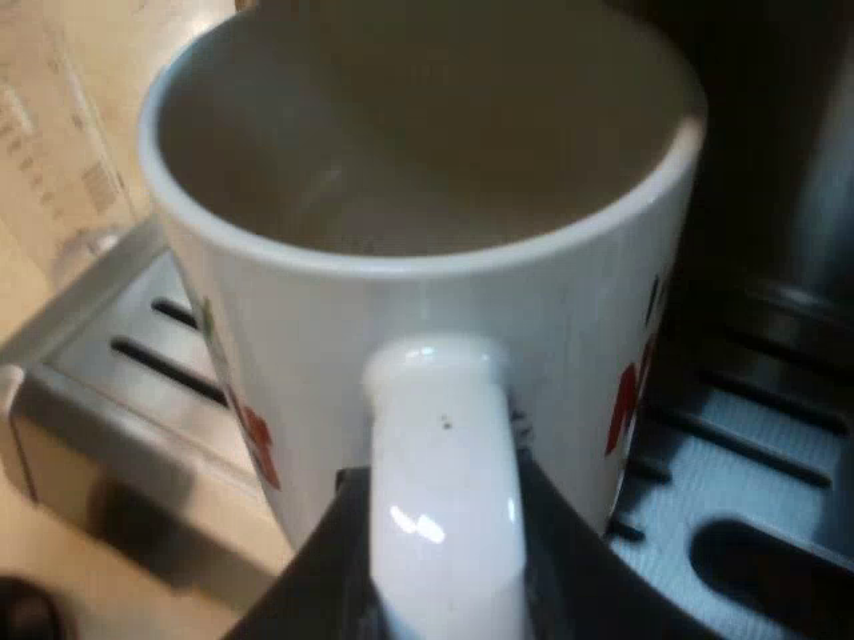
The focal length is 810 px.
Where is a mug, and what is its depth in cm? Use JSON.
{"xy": [422, 200], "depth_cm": 17.6}
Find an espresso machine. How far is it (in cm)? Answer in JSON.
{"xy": [727, 543], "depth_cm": 18.0}
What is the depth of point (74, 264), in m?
0.30
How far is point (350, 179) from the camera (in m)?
0.17
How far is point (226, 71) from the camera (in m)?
0.14
